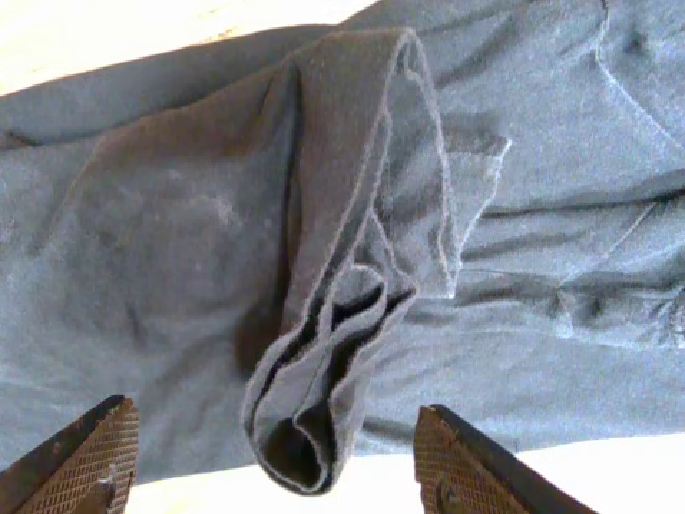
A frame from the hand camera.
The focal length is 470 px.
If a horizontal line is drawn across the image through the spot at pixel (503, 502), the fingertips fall above it.
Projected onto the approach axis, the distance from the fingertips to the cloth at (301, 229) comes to 7 cm.
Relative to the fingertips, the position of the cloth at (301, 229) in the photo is higher.
